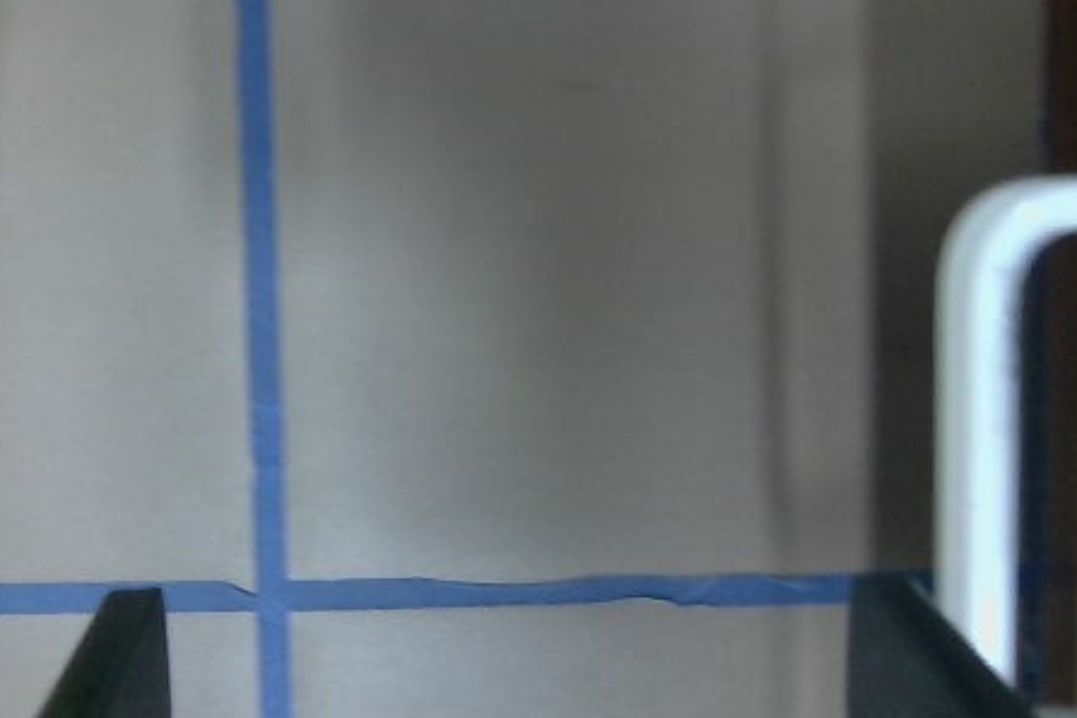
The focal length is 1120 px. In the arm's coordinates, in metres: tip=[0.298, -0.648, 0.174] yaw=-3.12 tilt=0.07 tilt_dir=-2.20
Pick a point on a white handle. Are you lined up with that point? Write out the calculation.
White handle: at (1003, 227)
Where the gripper would land: (435, 362)
Error right in the picture: about 0.085 m
Error up in the picture: about 0.051 m
Picture right, in the arm's axes = (cos(yaw), sin(yaw)) = (cos(-3.12), sin(-3.12)) = (-1.000, -0.022)
Picture up, in the arm's axes = (-sin(yaw), cos(yaw)) = (0.022, -1.000)
Move = error right * picture right + error up * picture up = 0.085 * (-1.000, -0.022) + 0.051 * (0.022, -1.000) = (-0.084, -0.053) m
Goal = tip + move = (0.298, -0.648) + (-0.084, -0.053) = (0.214, -0.701) m
Length of the move = sqrt((-0.084)^2 + (-0.053)^2) = 0.099 m
Lined up (within 0.02 m)? 0.099 >= 0.02, so no
